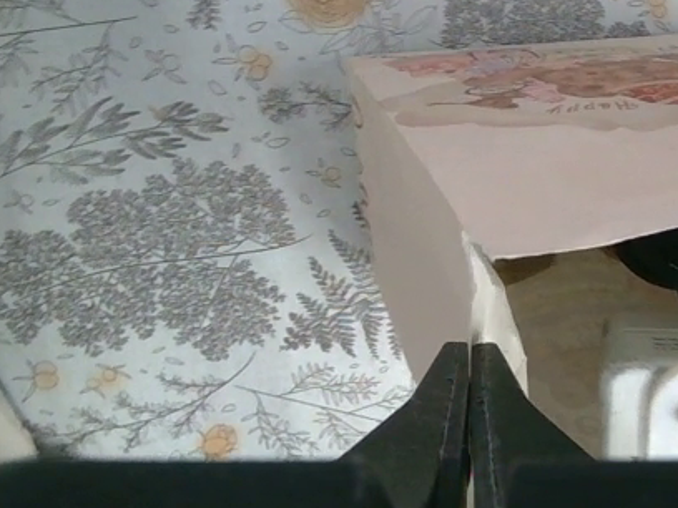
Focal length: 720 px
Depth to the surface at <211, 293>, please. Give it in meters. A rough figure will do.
About 0.40 m.
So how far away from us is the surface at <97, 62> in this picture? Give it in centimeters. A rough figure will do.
37 cm.
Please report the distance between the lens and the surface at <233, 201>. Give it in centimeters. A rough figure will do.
Maybe 39 cm.
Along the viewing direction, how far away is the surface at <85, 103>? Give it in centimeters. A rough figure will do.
The surface at <85, 103> sits about 38 cm away.
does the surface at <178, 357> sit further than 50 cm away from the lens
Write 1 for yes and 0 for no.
0
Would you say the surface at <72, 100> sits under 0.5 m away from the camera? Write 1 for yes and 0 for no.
1
